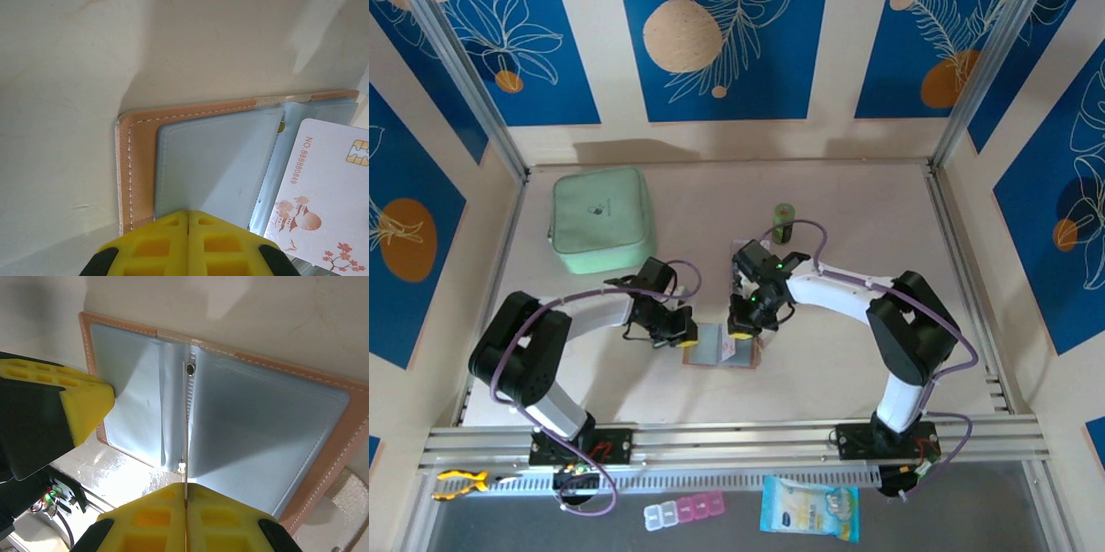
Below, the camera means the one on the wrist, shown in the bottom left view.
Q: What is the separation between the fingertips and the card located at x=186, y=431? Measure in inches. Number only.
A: 1.8
